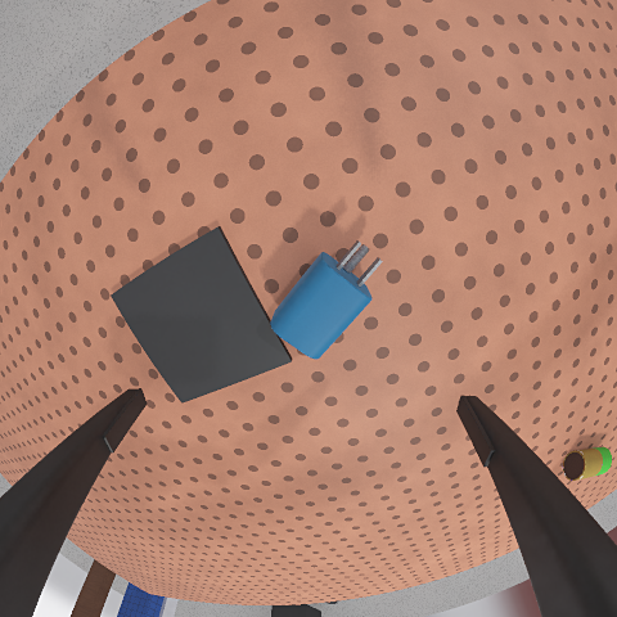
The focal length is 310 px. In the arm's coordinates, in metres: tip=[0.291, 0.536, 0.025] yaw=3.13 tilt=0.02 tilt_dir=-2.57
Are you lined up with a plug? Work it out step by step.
Plug: at (324, 302)
Spot straight below the gripper: (302, 333)
Gap right in the picture ~ 0.010 m
Gap up in the picture ~ 0.016 m
Picture right, in the arm's axes = (cos(yaw), sin(yaw)) = (cos(3.13), sin(3.13)) = (-1.000, 0.012)
Picture up, in the arm's axes = (-sin(yaw), cos(yaw)) = (-0.012, -1.000)
Move = gap right * picture right + gap up * picture up = 0.010 * (-1.000, 0.012) + 0.016 * (-0.012, -1.000) = (-0.010, -0.016) m
Goal = tip + move = (0.291, 0.536) + (-0.010, -0.016) = (0.281, 0.520) m
Distance to move = sqrt((-0.010)**2 + (-0.016)**2) = 0.019 m
Lined up (within 0.02 m)? 0.019 < 0.02, so yes
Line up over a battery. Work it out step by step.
Battery: at (586, 463)
Spot straight below the gripper: (302, 333)
Gap right in the picture ~ 0.275 m
Gap up in the picture ~ -0.157 m
Picture right, in the arm's axes = (cos(yaw), sin(yaw)) = (cos(3.13), sin(3.13)) = (-1.000, 0.012)
Picture up, in the arm's axes = (-sin(yaw), cos(yaw)) = (-0.012, -1.000)
Move = gap right * picture right + gap up * picture up = 0.275 * (-1.000, 0.012) + (-0.157) * (-0.012, -1.000) = (-0.273, 0.160) m
Goal = tip + move = (0.291, 0.536) + (-0.273, 0.160) = (0.018, 0.696) m
Distance to move = sqrt((-0.273)**2 + 0.160**2) = 0.316 m
Lined up before the move (within 0.02 m)? 0.316 >= 0.02, so no
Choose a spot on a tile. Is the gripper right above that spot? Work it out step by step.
Tile: at (201, 319)
Spot straight below the gripper: (302, 333)
Gap right in the picture ~ -0.061 m
Gap up in the picture ~ -0.004 m
Picture right, in the arm's axes = (cos(yaw), sin(yaw)) = (cos(3.13), sin(3.13)) = (-1.000, 0.012)
Picture up, in the arm's axes = (-sin(yaw), cos(yaw)) = (-0.012, -1.000)
Move = gap right * picture right + gap up * picture up = -0.061 * (-1.000, 0.012) + (-0.004) * (-0.012, -1.000) = (0.061, 0.003) m
Goal = tip + move = (0.291, 0.536) + (0.061, 0.003) = (0.352, 0.539) m
Distance to move = sqrt(0.061**2 + 0.003**2) = 0.061 m
Lined up (within 0.02 m)? 0.061 >= 0.02, so no
